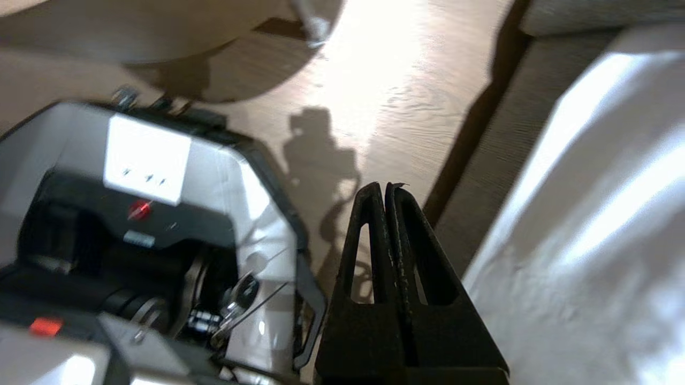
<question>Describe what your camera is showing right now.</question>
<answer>My dark gripper points out over a sunlit wood-look floor, with a grey and black machine on the left and white fabric draped over a dark upholstered piece on the right.</answer>
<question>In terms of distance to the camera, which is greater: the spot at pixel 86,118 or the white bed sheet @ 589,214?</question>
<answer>It would be the spot at pixel 86,118.</answer>
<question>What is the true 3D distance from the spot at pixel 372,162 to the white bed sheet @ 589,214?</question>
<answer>Best guess: 50 cm.</answer>
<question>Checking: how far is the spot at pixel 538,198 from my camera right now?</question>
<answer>Maybe 39 cm.</answer>
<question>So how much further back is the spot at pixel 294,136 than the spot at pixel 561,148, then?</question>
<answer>By about 39 cm.</answer>
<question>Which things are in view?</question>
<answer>I can see a grey and black machine with a white label, white fabric on dark upholstery, part of a rounded pale object at the top, shadows on the floor, and my black gripper fingers.</answer>
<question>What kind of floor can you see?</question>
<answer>It is a light brown floor with a wood-grain look.</answer>
